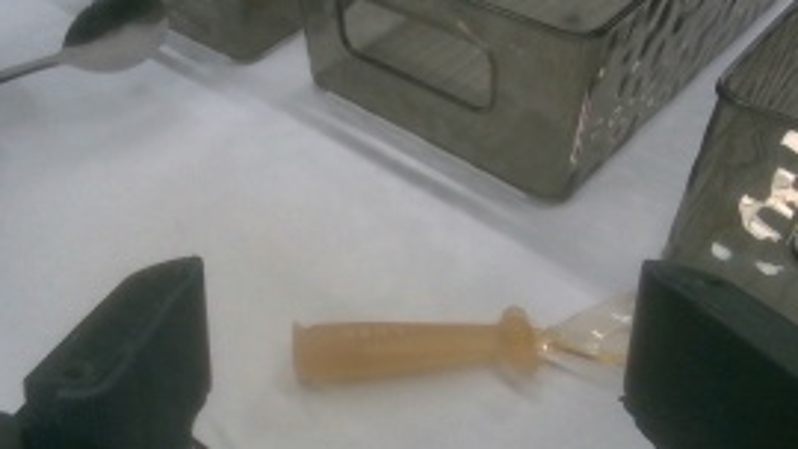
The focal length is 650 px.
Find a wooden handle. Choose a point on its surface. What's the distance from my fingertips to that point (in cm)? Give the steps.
Where the fingertips would meet: pixel (410, 292), depth ≈ 11.2 cm
Wooden handle: pixel (344, 350), depth ≈ 20.5 cm
Forward = object depth - fingertip depth = 20.5 - 11.2 = 9.3 cm
Right of the fingertips ≈ -1.4 cm
Down from the fingertips ≈ 2.4 cm
Total distance = sqrt(forward^2 + right^2 + down^2) = sqrt(9.3^2 + (-1.4)^2 + 2.4^2) = 9.7 cm
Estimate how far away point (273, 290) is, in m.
0.24
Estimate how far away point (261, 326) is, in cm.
23.4
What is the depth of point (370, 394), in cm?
21.1
